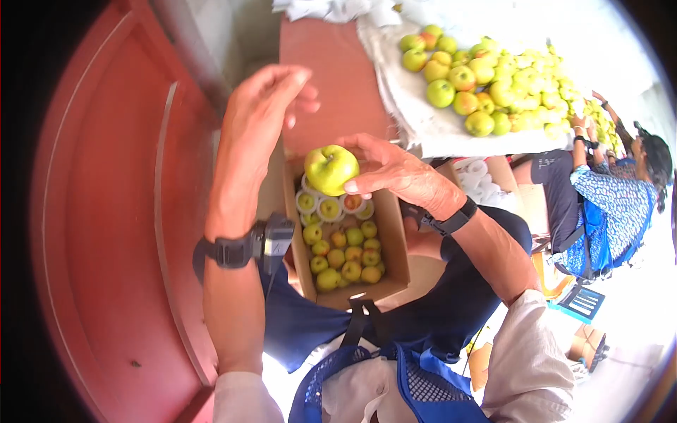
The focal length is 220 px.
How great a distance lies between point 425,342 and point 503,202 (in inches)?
22.66

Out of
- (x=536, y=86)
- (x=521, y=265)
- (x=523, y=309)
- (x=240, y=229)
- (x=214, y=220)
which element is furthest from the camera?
(x=536, y=86)

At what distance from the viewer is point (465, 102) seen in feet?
1.289

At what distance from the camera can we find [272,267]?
23.8cm

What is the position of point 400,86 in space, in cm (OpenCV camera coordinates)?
(9.3, -29.3, 41.0)

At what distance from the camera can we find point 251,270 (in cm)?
22.4

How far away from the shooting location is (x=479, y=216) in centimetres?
27.1

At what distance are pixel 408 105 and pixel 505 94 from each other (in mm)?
250

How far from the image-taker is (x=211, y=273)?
18.3 centimetres

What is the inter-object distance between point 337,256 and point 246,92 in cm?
60.2

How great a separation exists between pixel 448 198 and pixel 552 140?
63.5 cm

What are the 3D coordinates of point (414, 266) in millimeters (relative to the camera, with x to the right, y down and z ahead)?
(215, 182, 802)

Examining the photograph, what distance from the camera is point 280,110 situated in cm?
16.5

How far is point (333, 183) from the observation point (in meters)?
0.268

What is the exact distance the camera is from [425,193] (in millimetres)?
265

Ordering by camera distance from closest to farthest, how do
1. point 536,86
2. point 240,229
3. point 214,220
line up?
point 214,220
point 240,229
point 536,86

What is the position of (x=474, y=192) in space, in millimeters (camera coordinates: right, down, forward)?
(406, -91, 679)

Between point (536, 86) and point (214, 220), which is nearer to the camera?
point (214, 220)

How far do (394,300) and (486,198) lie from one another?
51.0 centimetres

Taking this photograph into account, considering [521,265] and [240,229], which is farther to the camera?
[521,265]

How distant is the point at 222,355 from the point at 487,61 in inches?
31.21

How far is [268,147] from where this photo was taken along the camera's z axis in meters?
0.173
